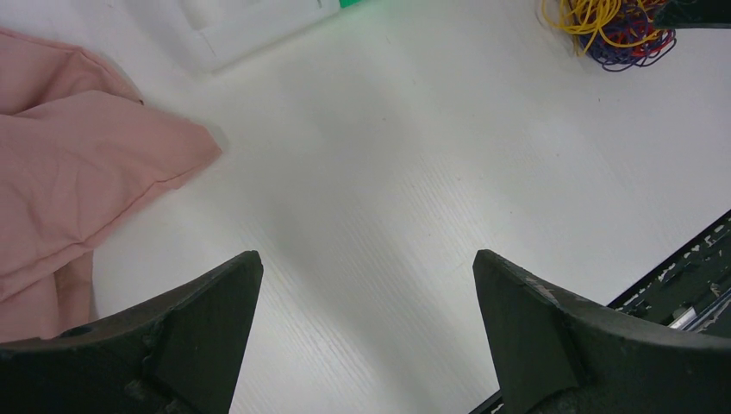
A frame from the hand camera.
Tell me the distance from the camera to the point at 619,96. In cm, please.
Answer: 36.1 cm.
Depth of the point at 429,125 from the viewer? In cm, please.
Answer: 33.4 cm.
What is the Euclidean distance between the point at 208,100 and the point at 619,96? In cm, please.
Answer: 38.3 cm.
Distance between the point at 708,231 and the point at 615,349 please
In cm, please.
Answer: 43.5 cm.
